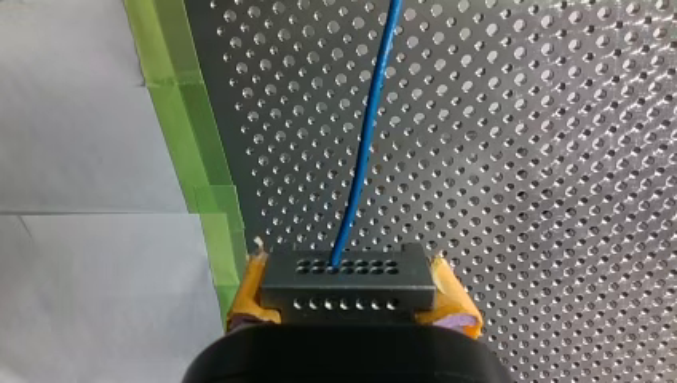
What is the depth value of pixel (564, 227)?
42.6 cm
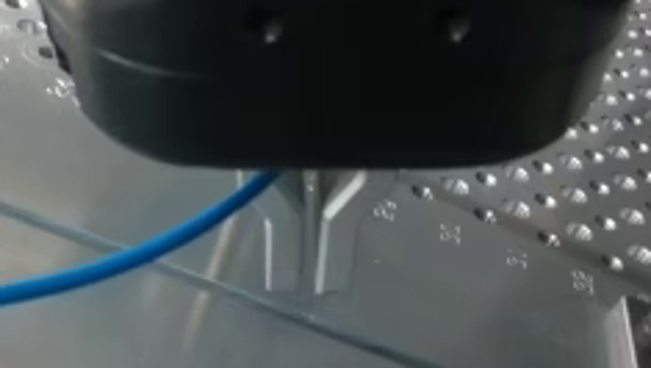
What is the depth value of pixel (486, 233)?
25.1 cm
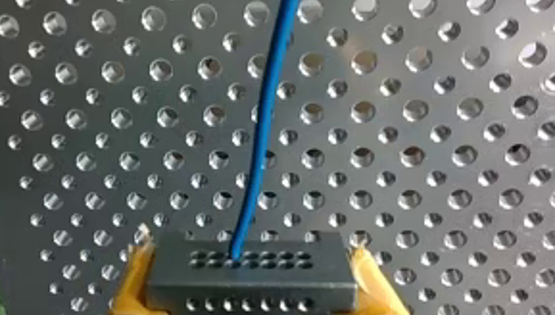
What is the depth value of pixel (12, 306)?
29.0 cm
